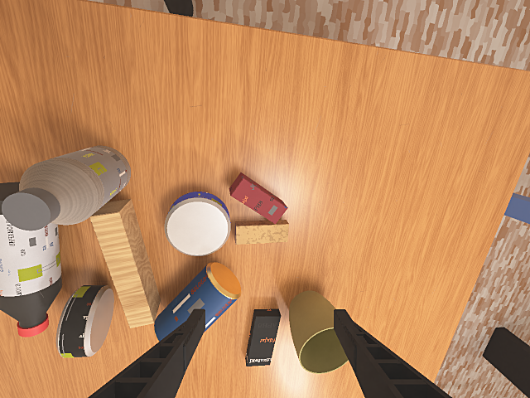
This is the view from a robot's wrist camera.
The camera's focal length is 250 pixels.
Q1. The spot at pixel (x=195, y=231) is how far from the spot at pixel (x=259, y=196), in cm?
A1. 9.6

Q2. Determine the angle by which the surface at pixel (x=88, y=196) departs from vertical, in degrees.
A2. 32

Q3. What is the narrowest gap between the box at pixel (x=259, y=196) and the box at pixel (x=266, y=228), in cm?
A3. 0.8

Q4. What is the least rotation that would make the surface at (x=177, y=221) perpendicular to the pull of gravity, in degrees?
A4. 0

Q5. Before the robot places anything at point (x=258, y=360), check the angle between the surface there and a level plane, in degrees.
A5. 0

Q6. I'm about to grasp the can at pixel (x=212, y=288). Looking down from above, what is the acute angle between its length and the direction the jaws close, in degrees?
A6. 45

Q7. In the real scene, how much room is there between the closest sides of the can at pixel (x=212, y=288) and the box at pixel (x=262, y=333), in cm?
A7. 6.7

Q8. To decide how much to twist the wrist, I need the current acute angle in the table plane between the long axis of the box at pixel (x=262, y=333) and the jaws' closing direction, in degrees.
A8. 80

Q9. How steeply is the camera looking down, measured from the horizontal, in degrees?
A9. 68

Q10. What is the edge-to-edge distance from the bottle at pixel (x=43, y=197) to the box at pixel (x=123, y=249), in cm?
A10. 1.1

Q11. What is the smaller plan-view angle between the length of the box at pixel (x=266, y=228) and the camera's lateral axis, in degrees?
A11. 3

